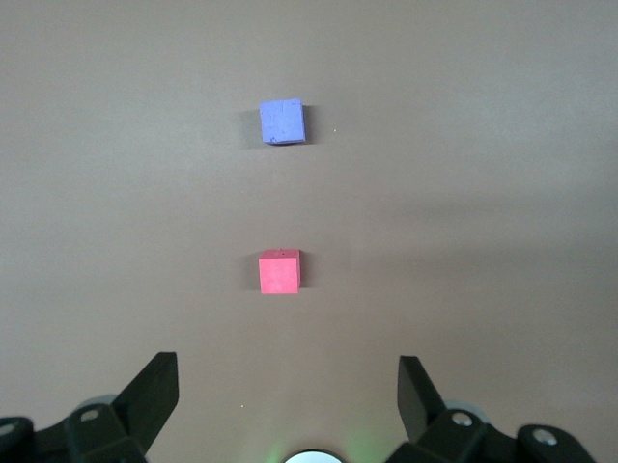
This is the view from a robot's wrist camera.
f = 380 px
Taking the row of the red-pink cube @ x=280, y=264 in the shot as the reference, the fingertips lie below it.
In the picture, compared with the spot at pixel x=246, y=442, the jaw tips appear higher.
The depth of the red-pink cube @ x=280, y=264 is 596mm.
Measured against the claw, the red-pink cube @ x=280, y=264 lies left.
